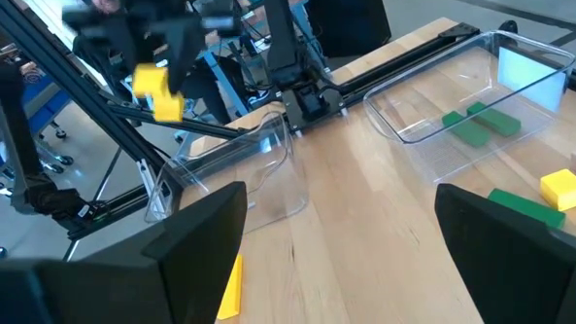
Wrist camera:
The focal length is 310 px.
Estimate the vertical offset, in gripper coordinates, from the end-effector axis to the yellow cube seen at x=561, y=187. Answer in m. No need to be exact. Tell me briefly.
Go 0.11 metres down.
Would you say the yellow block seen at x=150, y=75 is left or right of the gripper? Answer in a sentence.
Relative to the end effector, the yellow block seen at x=150, y=75 falls on the left.
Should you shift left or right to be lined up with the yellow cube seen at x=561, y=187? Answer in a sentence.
In the photo, the yellow cube seen at x=561, y=187 is found to the right of the gripper.
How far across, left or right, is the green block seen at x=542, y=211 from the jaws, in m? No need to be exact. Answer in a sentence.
The lateral offset of the green block seen at x=542, y=211 from the gripper fingertips is 0.25 metres right.
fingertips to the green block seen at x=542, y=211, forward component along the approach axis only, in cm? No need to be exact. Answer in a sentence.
Along where the gripper points, the separation between its tips and the green block seen at x=542, y=211 is 20 centimetres.
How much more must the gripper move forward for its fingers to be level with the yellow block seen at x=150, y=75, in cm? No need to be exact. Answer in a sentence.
Looking down the gripper's axis, the fingertips are behind the yellow block seen at x=150, y=75 by 23 centimetres.
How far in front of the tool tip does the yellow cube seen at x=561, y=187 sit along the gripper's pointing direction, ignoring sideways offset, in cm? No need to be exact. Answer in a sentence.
For the fingertips to be even with the yellow cube seen at x=561, y=187, the arm must advance 20 centimetres.
